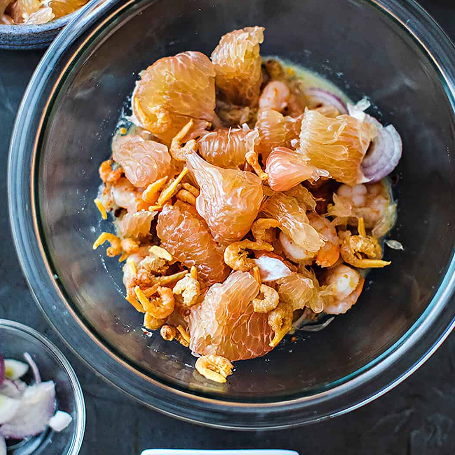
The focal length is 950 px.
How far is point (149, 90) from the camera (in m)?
0.44
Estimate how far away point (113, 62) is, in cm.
46.4
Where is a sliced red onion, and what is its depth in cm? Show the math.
Location: (382, 152)
Opposite edges: (374, 180), (389, 124)
Size in the image = sqrt((389 - 374)^2 + (180 - 124)^2) = 58 px
Physical size ≈ 2.9 cm
Distance from the camera = focal length * physical size / size in the image = 950 * 2.9 / 58 = 47.5 cm
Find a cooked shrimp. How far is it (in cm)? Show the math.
Location: (365, 206)
Opposite edges: (333, 197), (394, 215)
Size in the image = sqrt((394 - 333)^2 + (215 - 197)^2) = 64 px
Physical size ≈ 3.2 cm
Distance from the camera = focal length * physical size / size in the image = 950 * 3.2 / 64 = 47.5 cm
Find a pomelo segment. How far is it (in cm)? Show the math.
Location: (226, 198)
Opposite edges: (194, 154), (245, 233)
Size in the image = sqrt((245 - 194)^2 + (233 - 154)^2) = 94 px
Physical size ≈ 4.1 cm
Distance from the camera = focal length * physical size / size in the image = 950 * 4.1 / 94 = 41.4 cm
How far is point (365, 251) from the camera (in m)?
0.45
